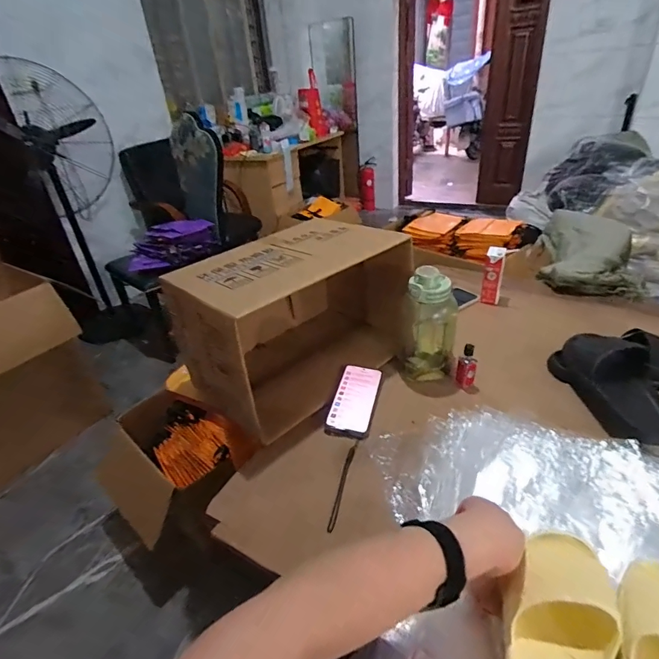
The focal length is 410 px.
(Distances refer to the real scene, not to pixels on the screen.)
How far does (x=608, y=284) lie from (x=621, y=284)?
3.3 cm

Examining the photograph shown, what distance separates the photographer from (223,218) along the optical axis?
7.982 feet

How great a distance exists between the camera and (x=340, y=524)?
0.583 meters

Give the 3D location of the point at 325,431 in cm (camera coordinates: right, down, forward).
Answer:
(-0.7, 17.9, 72.2)

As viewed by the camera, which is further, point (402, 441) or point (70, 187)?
point (70, 187)

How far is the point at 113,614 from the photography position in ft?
4.214

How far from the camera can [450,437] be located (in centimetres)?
64.2

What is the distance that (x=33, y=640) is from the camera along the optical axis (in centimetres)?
120.1

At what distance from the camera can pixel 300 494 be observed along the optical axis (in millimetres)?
665

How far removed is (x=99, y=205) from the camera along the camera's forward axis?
218.3 centimetres

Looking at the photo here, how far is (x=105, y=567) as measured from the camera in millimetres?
1286

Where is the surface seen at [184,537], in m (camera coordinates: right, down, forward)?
(-0.389, 0.558, 1.107)

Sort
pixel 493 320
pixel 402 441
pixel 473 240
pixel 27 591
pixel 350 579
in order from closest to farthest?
pixel 350 579 → pixel 402 441 → pixel 493 320 → pixel 27 591 → pixel 473 240

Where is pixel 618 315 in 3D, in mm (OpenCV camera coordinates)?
(723, -35, 1032)

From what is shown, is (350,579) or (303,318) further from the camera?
(303,318)

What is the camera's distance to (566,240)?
143.5cm

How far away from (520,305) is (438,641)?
0.850 m

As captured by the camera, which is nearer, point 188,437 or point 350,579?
point 350,579

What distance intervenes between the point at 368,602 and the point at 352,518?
0.258 metres

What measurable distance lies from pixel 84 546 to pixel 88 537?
2.7 cm

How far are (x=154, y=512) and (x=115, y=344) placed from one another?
1.285m

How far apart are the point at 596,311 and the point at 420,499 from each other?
0.777 metres

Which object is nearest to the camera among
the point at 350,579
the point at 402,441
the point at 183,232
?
the point at 350,579
